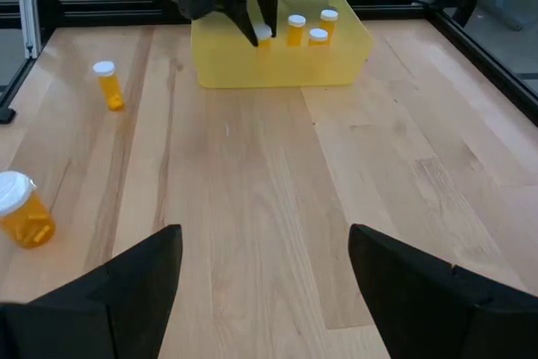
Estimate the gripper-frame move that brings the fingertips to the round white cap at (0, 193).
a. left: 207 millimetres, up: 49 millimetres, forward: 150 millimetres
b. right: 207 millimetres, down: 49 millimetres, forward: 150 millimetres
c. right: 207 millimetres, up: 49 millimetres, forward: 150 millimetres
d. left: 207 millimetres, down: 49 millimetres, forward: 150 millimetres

d

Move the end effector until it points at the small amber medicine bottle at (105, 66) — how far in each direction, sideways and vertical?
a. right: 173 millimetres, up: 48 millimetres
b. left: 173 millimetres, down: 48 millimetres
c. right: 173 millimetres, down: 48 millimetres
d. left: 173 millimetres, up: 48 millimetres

d

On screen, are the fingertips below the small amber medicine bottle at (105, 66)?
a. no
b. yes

b

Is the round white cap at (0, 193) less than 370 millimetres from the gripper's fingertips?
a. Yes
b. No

a

